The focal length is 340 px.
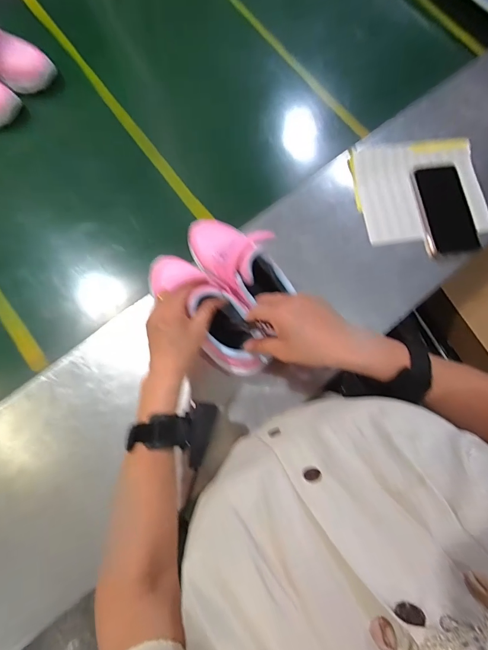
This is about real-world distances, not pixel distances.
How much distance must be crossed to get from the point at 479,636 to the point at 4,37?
2.921ft

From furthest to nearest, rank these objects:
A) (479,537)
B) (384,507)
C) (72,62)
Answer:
(72,62) > (384,507) > (479,537)

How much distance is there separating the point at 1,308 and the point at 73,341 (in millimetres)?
120

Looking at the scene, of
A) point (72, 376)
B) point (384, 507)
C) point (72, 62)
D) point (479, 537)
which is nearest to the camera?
point (479, 537)

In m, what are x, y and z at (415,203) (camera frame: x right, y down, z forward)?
(0.276, -0.197, 0.544)

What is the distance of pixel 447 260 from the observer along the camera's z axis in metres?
0.53

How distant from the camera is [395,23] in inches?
25.53

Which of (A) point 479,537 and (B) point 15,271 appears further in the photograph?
(B) point 15,271

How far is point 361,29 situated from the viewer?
0.69 meters

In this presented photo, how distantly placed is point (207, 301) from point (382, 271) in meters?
0.28

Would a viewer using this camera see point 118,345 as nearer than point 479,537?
No

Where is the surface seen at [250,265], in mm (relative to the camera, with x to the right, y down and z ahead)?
(8, -75, 422)

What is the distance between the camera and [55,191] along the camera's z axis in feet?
1.84

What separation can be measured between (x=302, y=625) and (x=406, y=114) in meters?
0.70

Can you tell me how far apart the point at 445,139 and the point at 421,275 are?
0.26 metres

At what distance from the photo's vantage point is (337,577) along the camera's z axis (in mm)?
189

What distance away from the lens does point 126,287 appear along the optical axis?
0.56m

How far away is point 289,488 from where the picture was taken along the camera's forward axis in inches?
9.81

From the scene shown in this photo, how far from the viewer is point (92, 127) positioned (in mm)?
592

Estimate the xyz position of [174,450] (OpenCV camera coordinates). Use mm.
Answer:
(-78, 139, 388)

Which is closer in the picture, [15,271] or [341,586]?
[341,586]

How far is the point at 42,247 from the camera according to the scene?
21.68 inches

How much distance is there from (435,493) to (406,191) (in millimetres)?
495
